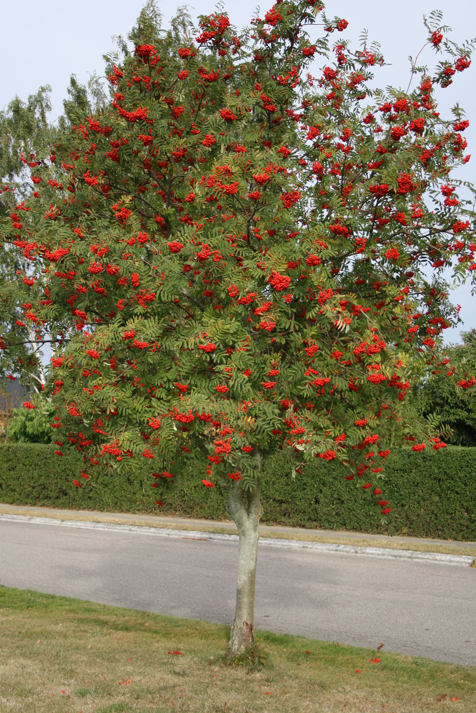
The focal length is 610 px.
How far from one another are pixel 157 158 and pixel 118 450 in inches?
110

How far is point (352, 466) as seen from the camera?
5.45m

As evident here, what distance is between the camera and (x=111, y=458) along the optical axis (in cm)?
486

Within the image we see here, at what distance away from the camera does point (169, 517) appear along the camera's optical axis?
15859 millimetres

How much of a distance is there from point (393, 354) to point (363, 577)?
6340 mm

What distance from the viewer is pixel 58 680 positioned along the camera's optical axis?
514 cm

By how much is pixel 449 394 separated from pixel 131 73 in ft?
35.0

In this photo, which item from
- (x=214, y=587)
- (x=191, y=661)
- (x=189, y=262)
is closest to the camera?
(x=189, y=262)

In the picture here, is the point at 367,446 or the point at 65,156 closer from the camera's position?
the point at 367,446

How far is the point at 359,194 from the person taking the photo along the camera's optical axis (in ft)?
16.7

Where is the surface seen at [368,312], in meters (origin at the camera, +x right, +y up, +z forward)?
(1.07, 0.36, 5.02)

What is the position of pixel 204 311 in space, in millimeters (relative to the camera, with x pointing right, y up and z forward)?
(-275, 370, 5000)

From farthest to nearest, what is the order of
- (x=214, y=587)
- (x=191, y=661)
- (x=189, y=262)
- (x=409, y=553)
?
(x=409, y=553) → (x=214, y=587) → (x=191, y=661) → (x=189, y=262)

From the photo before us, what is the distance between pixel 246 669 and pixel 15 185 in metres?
14.1

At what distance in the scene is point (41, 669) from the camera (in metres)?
5.40

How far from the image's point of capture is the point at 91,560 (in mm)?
11453

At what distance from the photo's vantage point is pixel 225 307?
16.0ft

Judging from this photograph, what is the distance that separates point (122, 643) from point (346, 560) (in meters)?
5.87

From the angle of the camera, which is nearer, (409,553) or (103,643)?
(103,643)

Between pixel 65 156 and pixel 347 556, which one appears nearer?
pixel 65 156

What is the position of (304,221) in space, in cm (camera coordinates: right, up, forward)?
(57, 117, 528)

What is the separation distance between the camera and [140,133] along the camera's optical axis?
5.39 m

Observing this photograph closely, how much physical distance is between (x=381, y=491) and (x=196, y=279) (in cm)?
260
